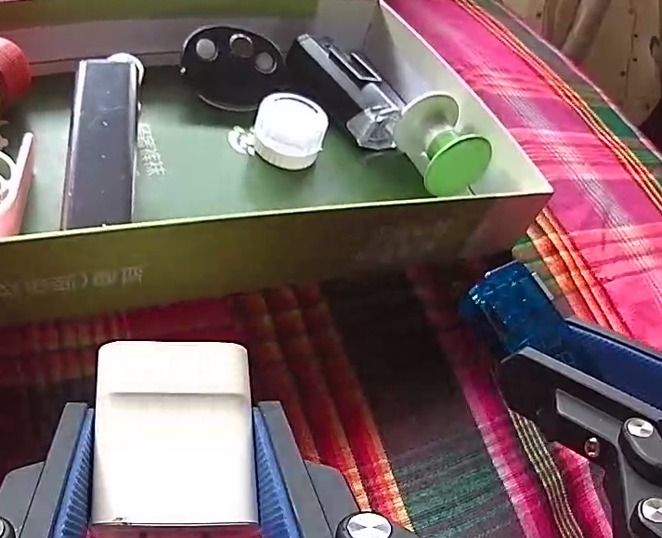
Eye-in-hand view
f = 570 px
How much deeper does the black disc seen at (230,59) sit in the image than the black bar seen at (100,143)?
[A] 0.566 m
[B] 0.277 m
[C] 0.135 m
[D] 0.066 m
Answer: [D]
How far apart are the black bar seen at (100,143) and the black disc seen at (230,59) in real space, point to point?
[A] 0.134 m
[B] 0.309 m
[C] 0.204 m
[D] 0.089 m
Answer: [D]
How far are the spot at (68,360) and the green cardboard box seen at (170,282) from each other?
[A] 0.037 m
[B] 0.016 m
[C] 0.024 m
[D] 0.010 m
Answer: [A]
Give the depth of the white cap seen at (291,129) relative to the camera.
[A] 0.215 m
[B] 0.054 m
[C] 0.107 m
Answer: [A]
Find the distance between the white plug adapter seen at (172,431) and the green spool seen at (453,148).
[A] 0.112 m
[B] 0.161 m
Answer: [B]
